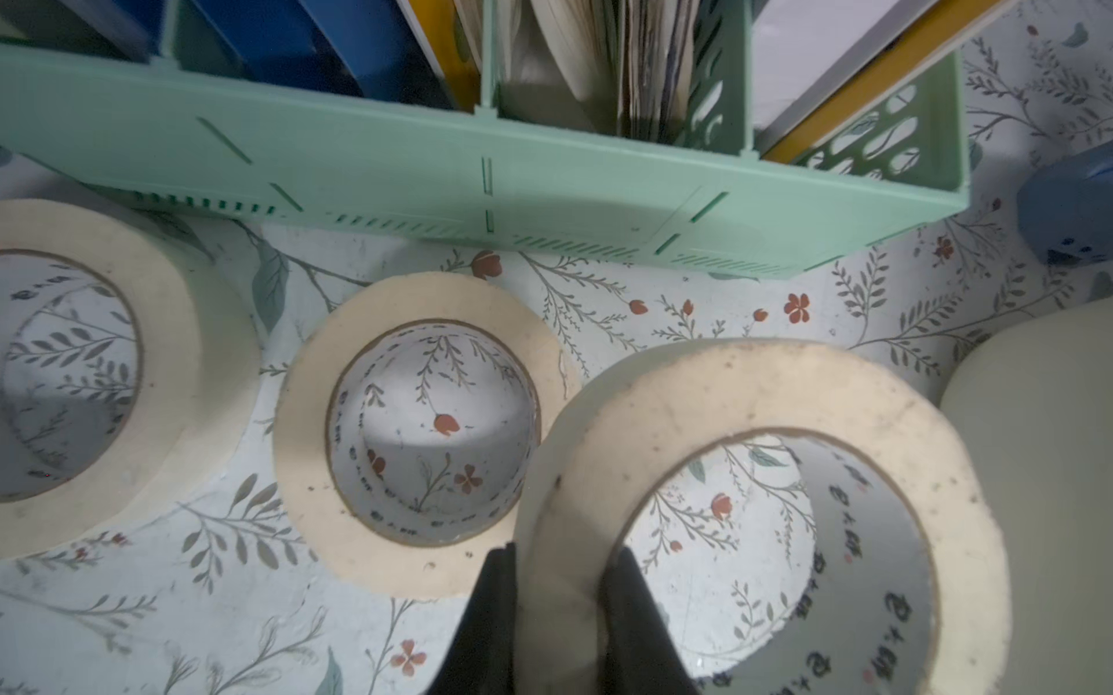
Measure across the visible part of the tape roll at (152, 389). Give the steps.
Physical span ≈ 9.9 cm
Edge pixels: (129, 226), (129, 522)
Span in the image = 522 − 226 = 296 px
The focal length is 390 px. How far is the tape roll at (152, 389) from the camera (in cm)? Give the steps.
Depth = focal length × physical span ÷ span in the image = 390 × 9.9 ÷ 296 = 13.0 cm
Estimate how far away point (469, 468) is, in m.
0.18
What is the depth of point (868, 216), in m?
0.14
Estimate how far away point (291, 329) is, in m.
0.18
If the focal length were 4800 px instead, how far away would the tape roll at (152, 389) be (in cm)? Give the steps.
Depth = focal length × physical span ÷ span in the image = 4800 × 9.9 ÷ 296 = 160.5 cm
